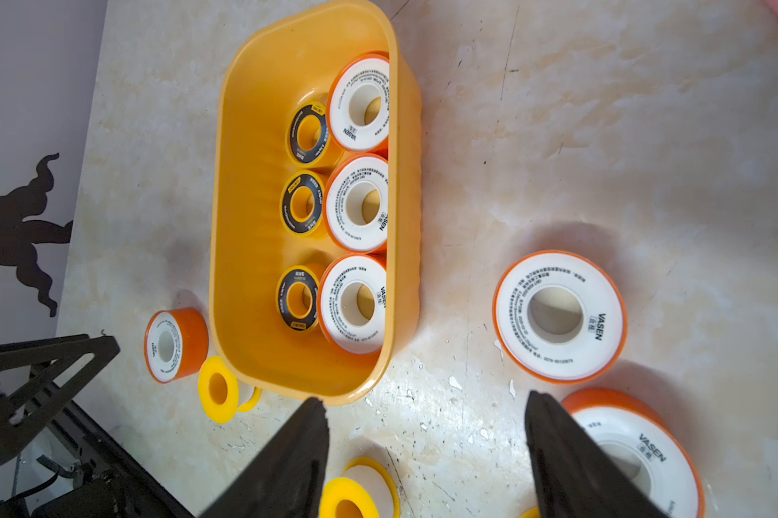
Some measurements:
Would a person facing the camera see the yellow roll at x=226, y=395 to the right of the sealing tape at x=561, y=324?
Yes.
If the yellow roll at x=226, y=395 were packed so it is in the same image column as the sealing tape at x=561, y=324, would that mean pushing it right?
Yes.
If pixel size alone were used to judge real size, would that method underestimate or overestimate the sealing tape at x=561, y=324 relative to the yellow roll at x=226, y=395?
Overestimate.
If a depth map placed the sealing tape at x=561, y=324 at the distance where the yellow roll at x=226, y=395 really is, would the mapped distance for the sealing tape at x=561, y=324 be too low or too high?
Too high.
